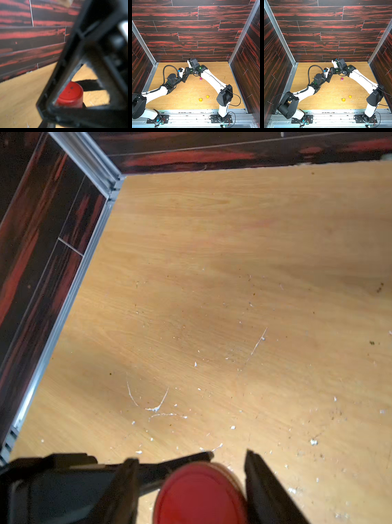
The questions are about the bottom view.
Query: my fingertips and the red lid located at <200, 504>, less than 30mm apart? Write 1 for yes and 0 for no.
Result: 1
